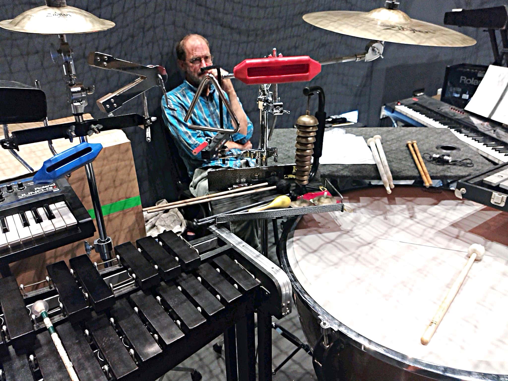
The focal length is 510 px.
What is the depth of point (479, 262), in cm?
154.9
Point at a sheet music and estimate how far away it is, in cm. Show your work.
Position in the image: (345, 149)
Edge pixels: (322, 143), (372, 155)
Span in the image = √((372 − 322)² + (155 − 143)²) = 51 px
Actual span ≈ 21.0 cm
Distance = focal length × actual span / span in the image = 510 × 21.0 / 51 = 210.0 cm
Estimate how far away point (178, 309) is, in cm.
133.0
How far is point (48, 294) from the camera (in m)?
1.379
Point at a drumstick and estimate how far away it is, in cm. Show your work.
Position in the image: (212, 198)
Edge pixels: (146, 210), (276, 186)
Span in the image = √((276 − 146)² + (210 − 186)²) = 132 px
Actual span ≈ 43.8 cm
Distance = focal length × actual span / span in the image = 510 × 43.8 / 132 = 169.2 cm
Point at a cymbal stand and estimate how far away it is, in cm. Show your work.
Position in the image: (79, 111)
Edge pixels: (62, 34), (106, 260)
Span in the image = √((106 − 62)² + (260 − 34)²) = 230 px
Actual span ≈ 65.2 cm
Distance = focal length × actual span / span in the image = 510 × 65.2 / 230 = 144.6 cm
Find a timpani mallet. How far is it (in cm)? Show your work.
Position in the image: (454, 289)
Edge pixels: (423, 344), (480, 245)
Span in the image = √((480 − 423)² + (344 − 245)²) = 114 px
Actual span ≈ 31.4 cm
Distance = focal length × actual span / span in the image = 510 × 31.4 / 114 = 140.5 cm
